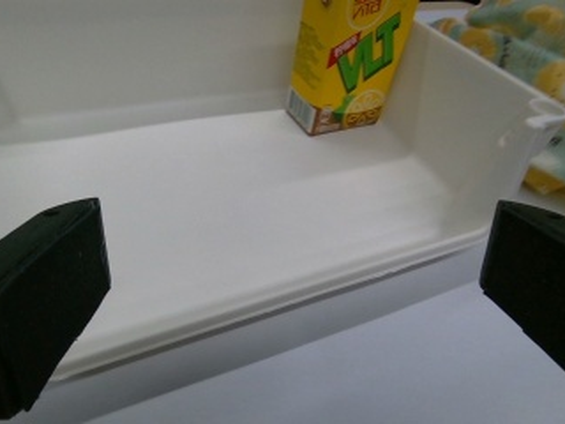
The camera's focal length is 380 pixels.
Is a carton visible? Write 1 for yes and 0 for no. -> 1
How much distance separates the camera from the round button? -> No round button in view, so I can't say.
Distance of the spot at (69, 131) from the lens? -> 25.4 centimeters.
